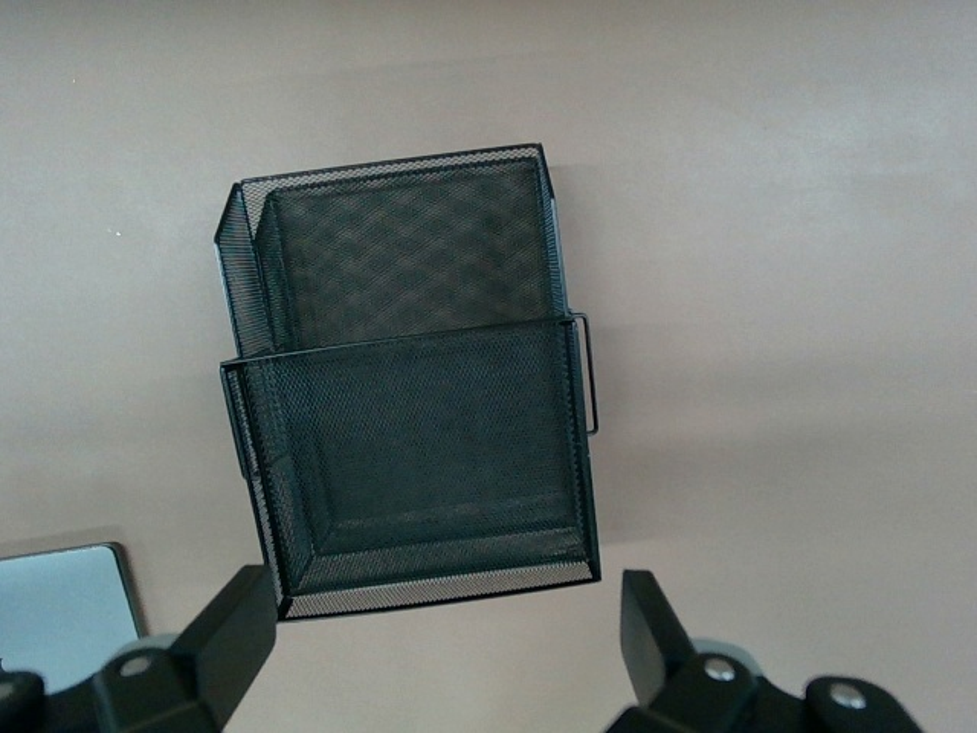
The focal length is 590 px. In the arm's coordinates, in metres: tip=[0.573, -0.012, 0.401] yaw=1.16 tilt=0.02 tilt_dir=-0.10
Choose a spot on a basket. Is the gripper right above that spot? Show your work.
Basket: at (408, 390)
Where the gripper would land: (473, 374)
Offset right in the picture ~ -0.062 m
Offset up in the picture ~ -0.014 m
Picture right, in the arm's axes = (cos(yaw), sin(yaw)) = (cos(1.16), sin(1.16)) = (0.399, 0.917)
Picture up, in the arm's axes = (-sin(yaw), cos(yaw)) = (-0.917, 0.399)
Move = offset right * picture right + offset up * picture up = -0.062 * (0.399, 0.917) + (-0.014) * (-0.917, 0.399) = (-0.012, -0.062) m
Target = tip + move = (0.573, -0.012) + (-0.012, -0.062) = (0.561, -0.074) m
Distance to move = sqrt((-0.012)**2 + (-0.062)**2) = 0.063 m
Lined up (within 0.02 m)? 0.063 >= 0.02, so no
